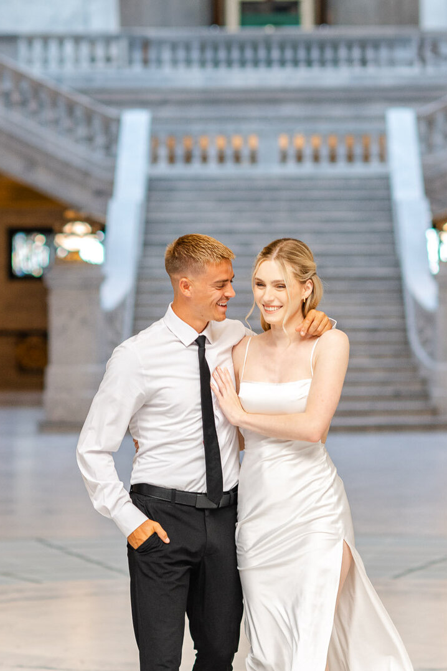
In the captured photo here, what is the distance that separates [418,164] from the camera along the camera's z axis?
793 inches

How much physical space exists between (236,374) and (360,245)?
15603 millimetres

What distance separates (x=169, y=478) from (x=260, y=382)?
0.34 m

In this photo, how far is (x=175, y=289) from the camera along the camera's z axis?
3.67 m

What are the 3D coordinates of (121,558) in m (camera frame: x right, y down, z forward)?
(-0.54, 1.17, 7.43)

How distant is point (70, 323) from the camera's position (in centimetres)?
1567

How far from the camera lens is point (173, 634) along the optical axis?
349 centimetres

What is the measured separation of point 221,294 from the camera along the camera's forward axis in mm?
3577

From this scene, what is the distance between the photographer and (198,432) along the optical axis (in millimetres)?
3571

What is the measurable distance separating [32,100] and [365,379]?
7.12 metres

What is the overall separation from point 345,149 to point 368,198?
1463 millimetres

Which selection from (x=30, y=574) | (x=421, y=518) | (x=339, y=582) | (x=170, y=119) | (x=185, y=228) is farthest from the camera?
(x=170, y=119)

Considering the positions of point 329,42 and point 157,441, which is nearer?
point 157,441

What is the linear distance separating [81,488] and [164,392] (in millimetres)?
6898

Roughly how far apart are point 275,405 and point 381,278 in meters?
15.0

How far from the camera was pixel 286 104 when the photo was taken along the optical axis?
78.0ft

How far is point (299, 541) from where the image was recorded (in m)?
3.52

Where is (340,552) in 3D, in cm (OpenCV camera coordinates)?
(29, 54, 354)

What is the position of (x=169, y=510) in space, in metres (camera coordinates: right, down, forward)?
(-0.14, 0.43, 3.52)

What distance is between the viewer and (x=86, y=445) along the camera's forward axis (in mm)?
3514

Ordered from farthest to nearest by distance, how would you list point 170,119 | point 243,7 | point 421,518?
point 243,7
point 170,119
point 421,518

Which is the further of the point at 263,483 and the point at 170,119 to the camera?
the point at 170,119

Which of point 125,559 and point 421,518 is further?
point 421,518
